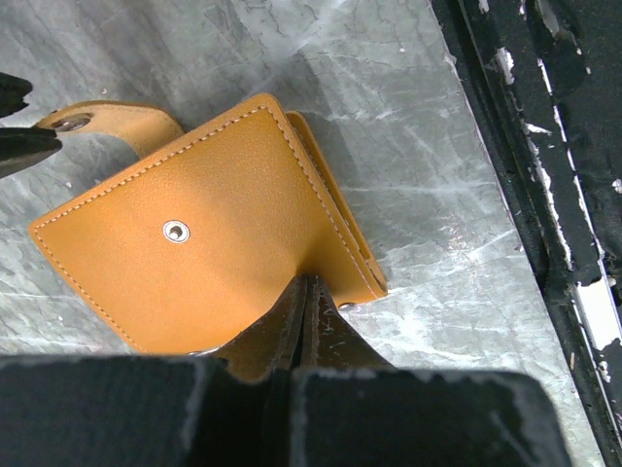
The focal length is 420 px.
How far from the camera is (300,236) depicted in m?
0.137

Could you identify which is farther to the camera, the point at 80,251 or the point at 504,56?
the point at 80,251

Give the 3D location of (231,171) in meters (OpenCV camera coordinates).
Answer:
(-0.024, -0.019, 0.128)

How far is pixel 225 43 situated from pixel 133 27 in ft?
0.102

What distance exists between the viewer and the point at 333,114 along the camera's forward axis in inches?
5.25

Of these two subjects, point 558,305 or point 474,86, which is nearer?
point 474,86

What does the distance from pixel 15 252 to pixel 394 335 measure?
0.565 ft

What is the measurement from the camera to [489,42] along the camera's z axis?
0.114m

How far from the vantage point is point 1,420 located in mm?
32

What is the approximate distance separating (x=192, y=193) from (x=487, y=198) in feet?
0.310

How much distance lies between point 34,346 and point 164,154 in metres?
0.160

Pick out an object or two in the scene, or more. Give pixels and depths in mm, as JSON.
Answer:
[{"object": "orange card holder", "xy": [199, 233], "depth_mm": 141}, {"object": "black rail", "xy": [540, 196], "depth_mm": 130}, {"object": "strap", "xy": [121, 122], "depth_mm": 140}]

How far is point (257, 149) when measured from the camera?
0.123 metres

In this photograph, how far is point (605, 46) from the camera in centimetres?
10.8

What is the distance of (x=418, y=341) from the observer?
166 mm

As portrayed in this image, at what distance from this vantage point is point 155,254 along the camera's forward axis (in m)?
0.148

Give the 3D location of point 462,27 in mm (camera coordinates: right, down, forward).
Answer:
(42, -57, 114)

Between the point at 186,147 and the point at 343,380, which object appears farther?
the point at 186,147
